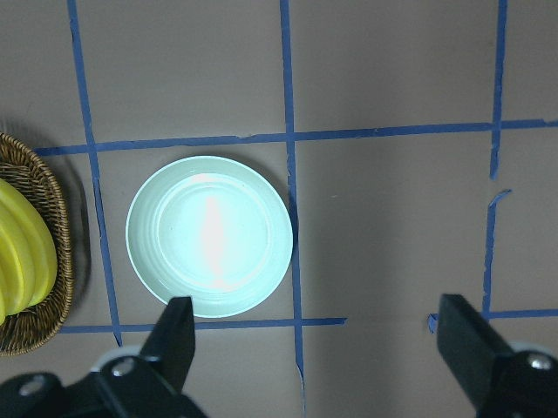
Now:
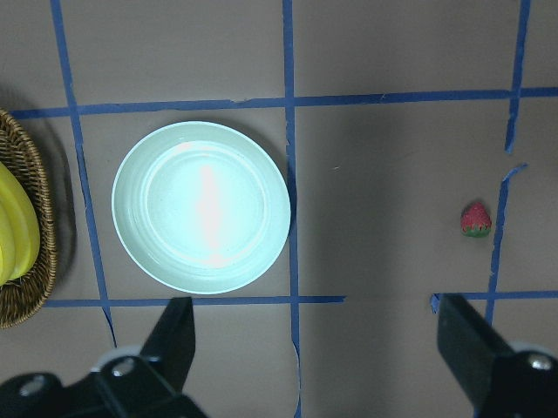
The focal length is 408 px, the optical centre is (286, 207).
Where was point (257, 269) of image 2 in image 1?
[262, 293]
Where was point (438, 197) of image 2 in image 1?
[431, 222]
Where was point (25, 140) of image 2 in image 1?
[47, 175]
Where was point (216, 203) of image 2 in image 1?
[223, 231]
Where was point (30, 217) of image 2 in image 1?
[49, 246]
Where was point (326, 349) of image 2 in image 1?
[329, 371]
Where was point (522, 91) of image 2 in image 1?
[502, 124]
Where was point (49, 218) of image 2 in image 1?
[67, 247]
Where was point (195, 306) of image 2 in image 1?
[203, 330]
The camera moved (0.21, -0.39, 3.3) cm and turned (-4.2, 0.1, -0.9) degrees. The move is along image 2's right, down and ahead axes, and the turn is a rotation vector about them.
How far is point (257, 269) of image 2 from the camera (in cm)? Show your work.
In image 1: (262, 293)
Lens distortion: small
Corrected for the turn = (262, 293) rotated by (4.2, -0.1, 0.9) degrees = (260, 262)
Shift in y = 262 − 269 = -7 px, too small to triangulate
Depth ≈ 47.3 cm
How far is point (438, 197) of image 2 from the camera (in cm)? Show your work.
In image 1: (431, 222)
Lens distortion: small
Corrected for the turn = (431, 222) rotated by (4.2, -0.1, 0.9) degrees = (430, 194)
Shift in x = 430 − 438 = -8 px, too small to triangulate
Depth ≈ 46.3 cm
